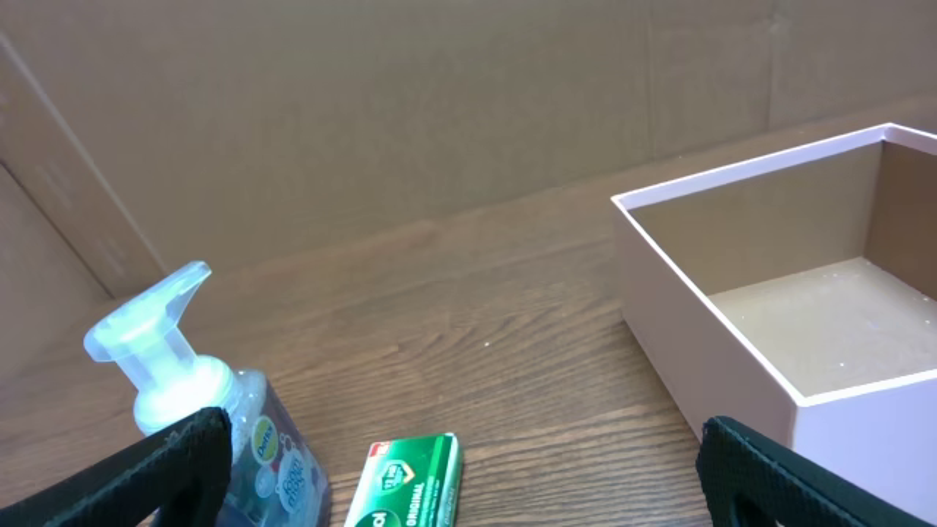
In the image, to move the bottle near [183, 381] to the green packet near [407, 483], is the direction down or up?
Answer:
Down.
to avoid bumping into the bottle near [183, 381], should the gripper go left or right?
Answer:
Right.
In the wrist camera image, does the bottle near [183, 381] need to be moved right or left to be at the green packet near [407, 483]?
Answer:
Right.
